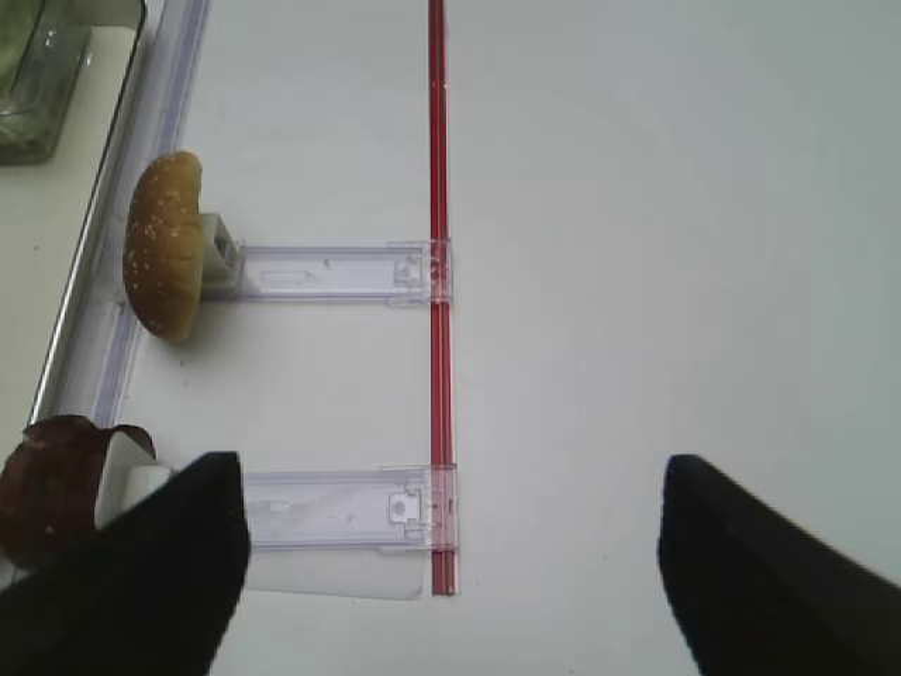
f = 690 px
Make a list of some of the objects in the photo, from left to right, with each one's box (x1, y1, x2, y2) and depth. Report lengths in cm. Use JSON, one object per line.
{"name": "clear plastic container", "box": [0, 0, 90, 163], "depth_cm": 39.8}
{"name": "dark brown bun", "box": [0, 415, 155, 569], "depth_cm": 26.9}
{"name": "clear plastic label holder", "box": [203, 215, 452, 304], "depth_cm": 38.3}
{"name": "clear plastic label holder", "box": [244, 466, 458, 552], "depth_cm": 32.2}
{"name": "red strip", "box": [428, 0, 456, 596], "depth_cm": 30.8}

